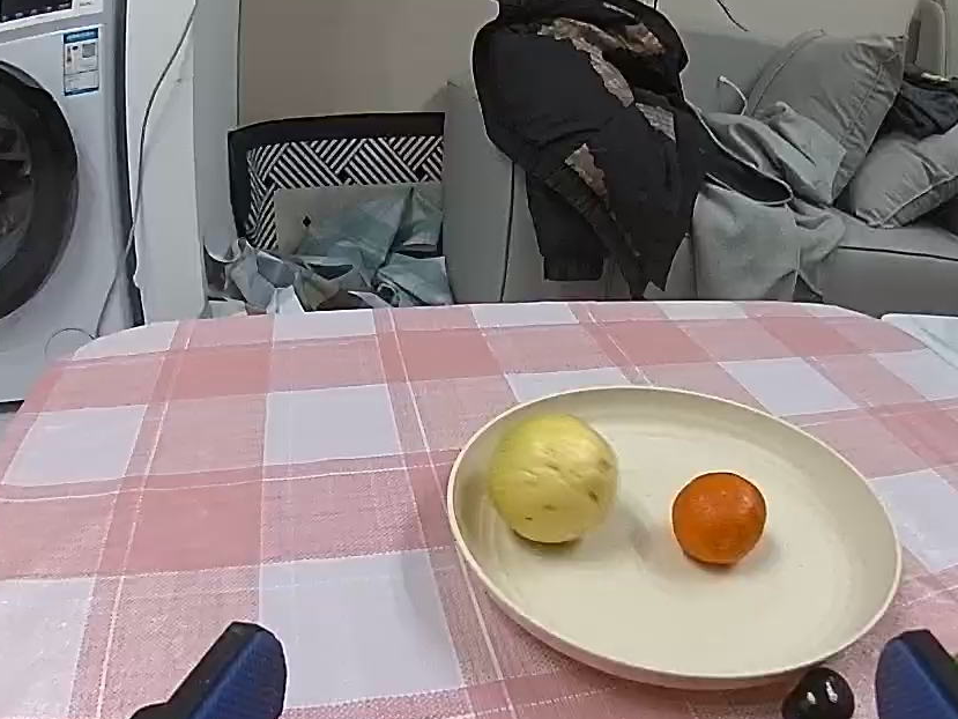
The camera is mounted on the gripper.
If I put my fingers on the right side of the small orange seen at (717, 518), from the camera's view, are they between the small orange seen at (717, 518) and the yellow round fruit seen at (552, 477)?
no
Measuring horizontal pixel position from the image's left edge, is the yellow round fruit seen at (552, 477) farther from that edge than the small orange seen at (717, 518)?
no
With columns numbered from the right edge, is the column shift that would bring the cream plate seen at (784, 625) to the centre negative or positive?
positive
